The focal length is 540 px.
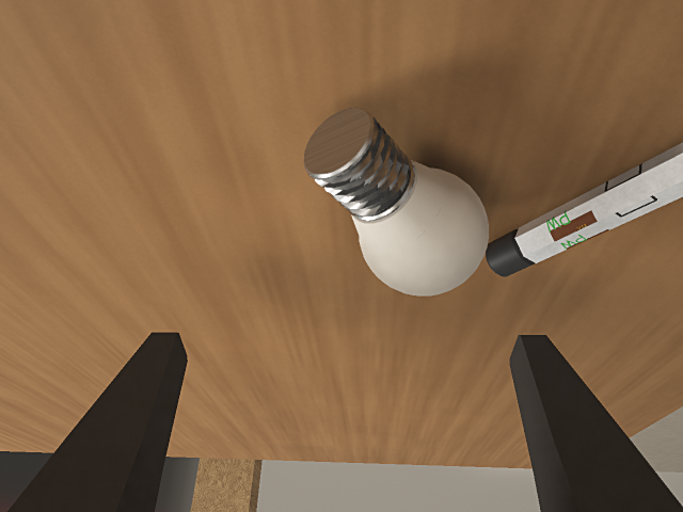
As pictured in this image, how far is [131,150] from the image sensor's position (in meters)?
0.129

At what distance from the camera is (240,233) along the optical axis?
0.517 feet

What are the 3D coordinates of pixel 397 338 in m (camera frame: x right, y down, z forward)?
(0.023, 0.034, 0.219)

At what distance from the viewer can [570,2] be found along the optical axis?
0.304 feet

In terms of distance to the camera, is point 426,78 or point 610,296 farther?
point 610,296

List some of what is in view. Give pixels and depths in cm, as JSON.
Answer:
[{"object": "bulb", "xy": [399, 206], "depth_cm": 10.8}]

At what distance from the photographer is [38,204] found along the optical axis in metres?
0.149

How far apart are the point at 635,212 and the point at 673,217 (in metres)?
0.026

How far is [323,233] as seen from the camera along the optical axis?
15.6 cm

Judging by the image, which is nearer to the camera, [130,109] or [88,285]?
[130,109]

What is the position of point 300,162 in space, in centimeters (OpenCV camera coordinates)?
(-1.0, -2.3, 13.0)

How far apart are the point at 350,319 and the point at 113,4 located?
0.136 m

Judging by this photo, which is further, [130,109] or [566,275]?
[566,275]

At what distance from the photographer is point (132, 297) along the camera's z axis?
19.6 cm

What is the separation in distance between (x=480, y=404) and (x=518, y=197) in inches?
7.14

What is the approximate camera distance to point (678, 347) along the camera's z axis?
215mm

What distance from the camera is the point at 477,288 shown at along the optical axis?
0.180m

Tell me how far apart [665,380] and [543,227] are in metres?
0.159
